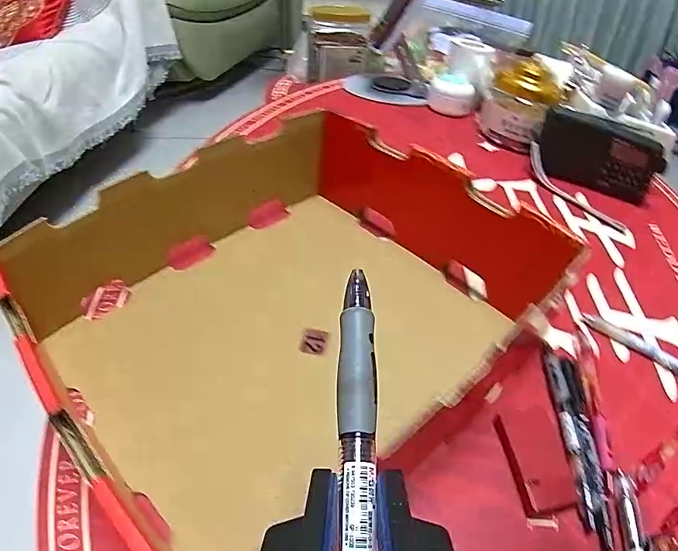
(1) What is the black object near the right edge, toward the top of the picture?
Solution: A portable radio
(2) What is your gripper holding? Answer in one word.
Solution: Pen
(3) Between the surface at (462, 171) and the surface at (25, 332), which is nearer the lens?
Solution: Looks like the surface at (25, 332).
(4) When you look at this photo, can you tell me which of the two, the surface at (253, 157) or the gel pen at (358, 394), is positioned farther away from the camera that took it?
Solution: The surface at (253, 157) is the more distant one.
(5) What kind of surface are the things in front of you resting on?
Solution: They are on a table with a red covering that has large white characters on it.
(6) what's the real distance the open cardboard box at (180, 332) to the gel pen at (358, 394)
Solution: I'd say 213 millimeters.
